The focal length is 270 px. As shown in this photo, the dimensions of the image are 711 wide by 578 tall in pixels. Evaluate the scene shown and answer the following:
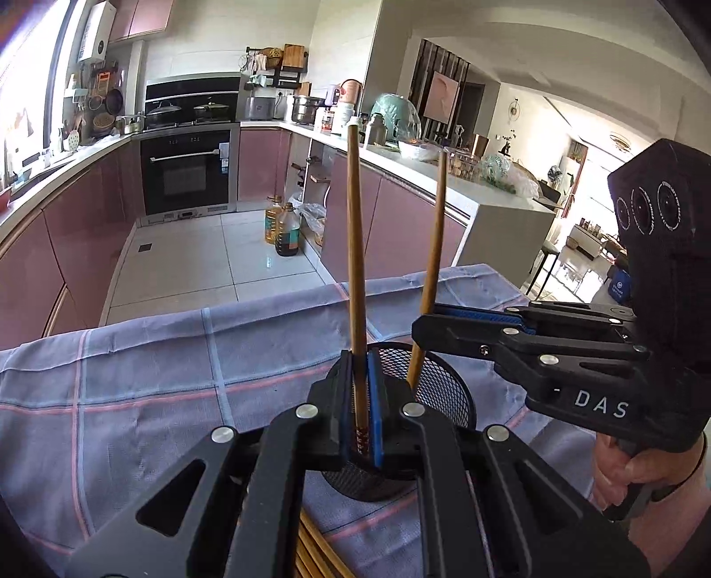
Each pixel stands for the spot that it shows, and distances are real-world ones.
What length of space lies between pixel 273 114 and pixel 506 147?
12.453 ft

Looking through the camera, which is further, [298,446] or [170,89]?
[170,89]

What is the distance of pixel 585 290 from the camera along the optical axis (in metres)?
3.02

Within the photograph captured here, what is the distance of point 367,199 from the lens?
3.381 feet

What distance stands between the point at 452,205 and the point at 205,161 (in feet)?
6.33

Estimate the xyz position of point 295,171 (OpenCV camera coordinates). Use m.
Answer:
(-0.442, -0.820, 1.778)

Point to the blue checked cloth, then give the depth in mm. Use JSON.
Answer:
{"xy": [156, 378], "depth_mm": 192}

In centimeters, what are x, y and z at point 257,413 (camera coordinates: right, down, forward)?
(-8.5, 10.6, 20.3)

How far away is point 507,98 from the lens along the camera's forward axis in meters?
3.22

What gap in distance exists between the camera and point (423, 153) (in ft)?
3.03

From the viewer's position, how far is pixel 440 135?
3203mm

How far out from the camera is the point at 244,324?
10.56 inches

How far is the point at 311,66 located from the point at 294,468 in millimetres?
2846

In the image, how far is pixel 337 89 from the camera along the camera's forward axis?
1443 mm

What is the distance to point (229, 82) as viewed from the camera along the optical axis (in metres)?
1.69

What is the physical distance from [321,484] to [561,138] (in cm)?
710.4

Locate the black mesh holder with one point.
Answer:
(437, 387)

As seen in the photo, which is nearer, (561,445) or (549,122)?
(561,445)

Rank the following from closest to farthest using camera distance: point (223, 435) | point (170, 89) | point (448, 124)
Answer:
point (223, 435) < point (170, 89) < point (448, 124)
